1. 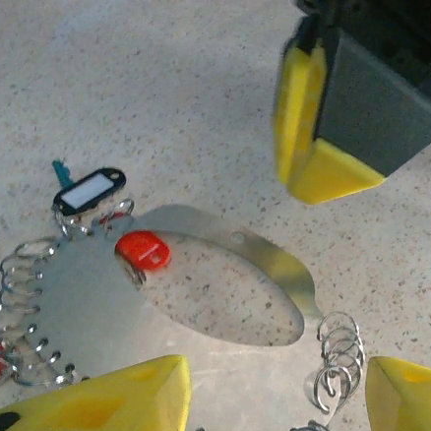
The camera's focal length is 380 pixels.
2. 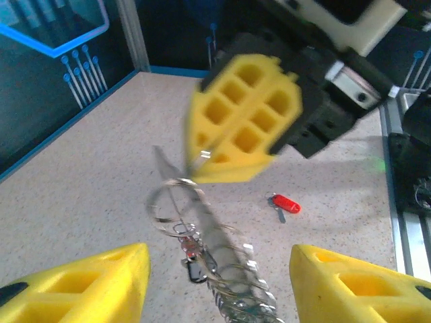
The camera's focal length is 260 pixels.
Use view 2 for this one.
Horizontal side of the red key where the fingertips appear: left
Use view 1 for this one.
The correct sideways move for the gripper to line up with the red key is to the left.
